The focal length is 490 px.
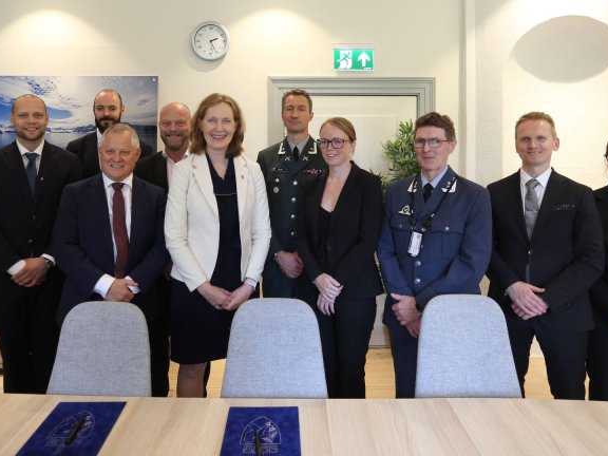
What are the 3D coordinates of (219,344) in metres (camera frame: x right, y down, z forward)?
(-0.43, 0.59, 2.52)

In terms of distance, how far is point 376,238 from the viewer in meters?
2.40

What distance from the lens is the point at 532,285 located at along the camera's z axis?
2248 mm

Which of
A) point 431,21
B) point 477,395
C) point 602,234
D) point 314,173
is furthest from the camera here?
point 431,21

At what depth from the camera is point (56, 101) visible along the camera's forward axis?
4.45 metres

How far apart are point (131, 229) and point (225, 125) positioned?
27.2 inches

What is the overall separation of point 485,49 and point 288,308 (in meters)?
3.24

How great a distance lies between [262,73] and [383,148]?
4.17 ft

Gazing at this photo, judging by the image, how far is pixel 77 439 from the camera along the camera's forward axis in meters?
1.31

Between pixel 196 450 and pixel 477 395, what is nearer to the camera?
pixel 196 450

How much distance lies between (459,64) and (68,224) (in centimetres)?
342

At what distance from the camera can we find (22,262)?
2.64 meters

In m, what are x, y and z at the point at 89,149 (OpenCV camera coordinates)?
(-1.33, -0.49, 3.13)

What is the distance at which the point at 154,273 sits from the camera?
247 centimetres

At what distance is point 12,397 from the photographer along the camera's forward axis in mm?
1571

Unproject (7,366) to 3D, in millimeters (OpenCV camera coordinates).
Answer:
(-1617, 760, 2795)

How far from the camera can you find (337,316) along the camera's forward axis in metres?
2.45

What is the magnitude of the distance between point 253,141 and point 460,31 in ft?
6.79

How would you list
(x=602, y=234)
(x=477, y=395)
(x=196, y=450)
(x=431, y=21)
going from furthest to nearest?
(x=431, y=21) → (x=602, y=234) → (x=477, y=395) → (x=196, y=450)

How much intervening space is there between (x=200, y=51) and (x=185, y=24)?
10.6 inches

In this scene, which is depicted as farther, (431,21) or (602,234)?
(431,21)

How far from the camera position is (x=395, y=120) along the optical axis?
442 cm

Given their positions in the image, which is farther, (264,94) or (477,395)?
(264,94)
